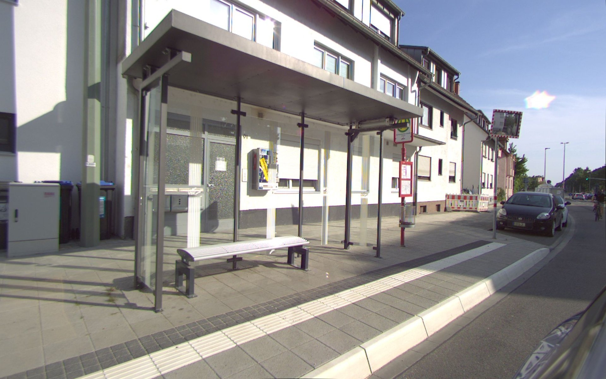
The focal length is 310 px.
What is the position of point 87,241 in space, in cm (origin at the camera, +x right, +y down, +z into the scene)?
(-357, 90, 529)

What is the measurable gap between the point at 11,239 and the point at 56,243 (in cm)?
76

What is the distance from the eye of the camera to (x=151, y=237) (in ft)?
20.5

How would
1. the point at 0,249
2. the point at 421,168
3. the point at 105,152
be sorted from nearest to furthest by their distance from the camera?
the point at 0,249, the point at 105,152, the point at 421,168

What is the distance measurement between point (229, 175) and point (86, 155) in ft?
10.2

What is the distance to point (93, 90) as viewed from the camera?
5246 mm

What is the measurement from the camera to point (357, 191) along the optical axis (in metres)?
11.4

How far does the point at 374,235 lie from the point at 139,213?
17.3ft

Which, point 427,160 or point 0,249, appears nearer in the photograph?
point 0,249

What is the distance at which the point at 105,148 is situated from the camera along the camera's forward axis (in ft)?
20.9

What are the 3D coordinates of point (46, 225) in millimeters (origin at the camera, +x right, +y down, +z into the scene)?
(-3945, 602, 4898)

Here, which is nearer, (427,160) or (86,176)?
(86,176)

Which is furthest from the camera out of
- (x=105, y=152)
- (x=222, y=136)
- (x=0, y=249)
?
(x=222, y=136)

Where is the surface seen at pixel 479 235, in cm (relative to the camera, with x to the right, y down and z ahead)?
(507, 134, 880)

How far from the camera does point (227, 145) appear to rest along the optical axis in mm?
7580

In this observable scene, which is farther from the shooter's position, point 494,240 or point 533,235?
point 533,235

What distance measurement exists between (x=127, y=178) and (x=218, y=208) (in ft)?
7.05

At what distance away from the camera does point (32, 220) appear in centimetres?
479

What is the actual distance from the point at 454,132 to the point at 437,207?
222 inches

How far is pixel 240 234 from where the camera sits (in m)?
6.96

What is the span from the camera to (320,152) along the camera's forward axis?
10.1 metres

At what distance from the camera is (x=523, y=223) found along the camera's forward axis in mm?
10630

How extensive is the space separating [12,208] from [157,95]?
303 cm
